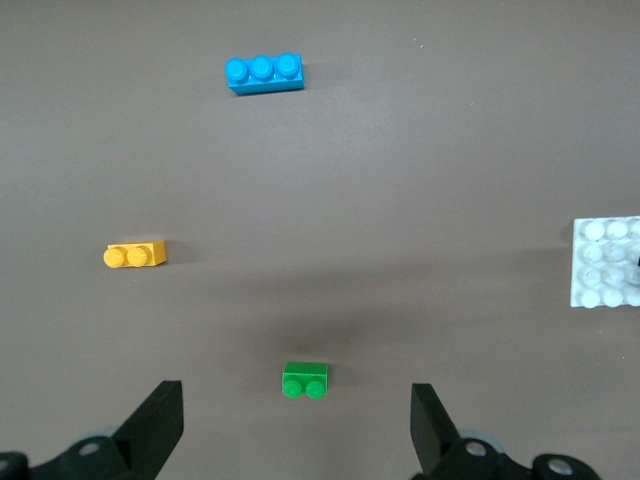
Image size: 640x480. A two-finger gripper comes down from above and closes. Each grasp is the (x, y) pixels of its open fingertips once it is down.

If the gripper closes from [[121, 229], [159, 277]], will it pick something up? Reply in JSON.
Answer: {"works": true}

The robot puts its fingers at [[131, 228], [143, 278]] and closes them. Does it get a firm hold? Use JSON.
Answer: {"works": true}

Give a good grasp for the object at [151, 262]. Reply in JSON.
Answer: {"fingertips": [[136, 234], [139, 270]]}

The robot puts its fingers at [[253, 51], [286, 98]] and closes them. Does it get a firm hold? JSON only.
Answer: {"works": true}

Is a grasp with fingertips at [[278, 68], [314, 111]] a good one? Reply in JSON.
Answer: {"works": false, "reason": "finger_hits_object"}

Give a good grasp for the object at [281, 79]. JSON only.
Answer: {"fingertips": [[264, 106], [265, 43]]}

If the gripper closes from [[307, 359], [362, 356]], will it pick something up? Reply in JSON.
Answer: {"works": false, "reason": "misses"}

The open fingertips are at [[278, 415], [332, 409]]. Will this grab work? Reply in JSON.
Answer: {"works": false, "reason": "misses"}

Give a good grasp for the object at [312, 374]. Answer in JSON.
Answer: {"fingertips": [[301, 400], [308, 354]]}

